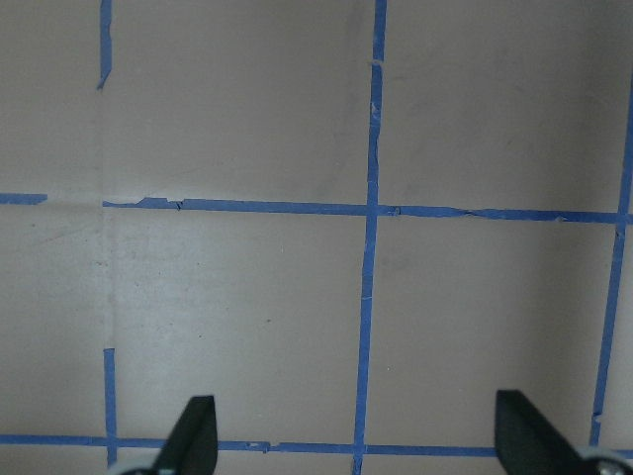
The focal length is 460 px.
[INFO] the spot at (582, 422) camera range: 46.1 cm
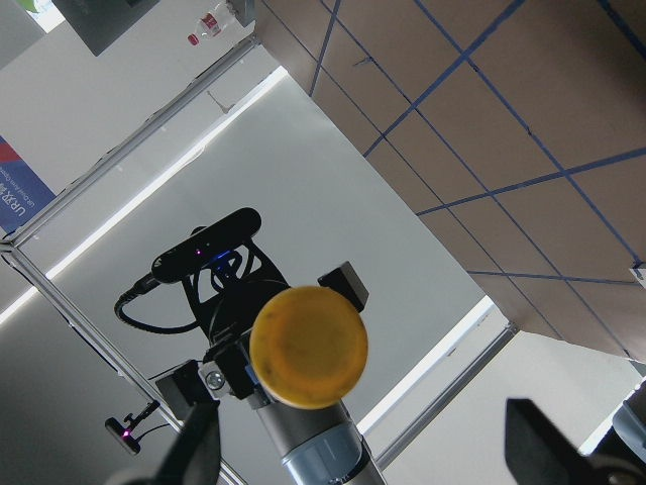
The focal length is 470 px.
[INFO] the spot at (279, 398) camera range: 15.0 cm
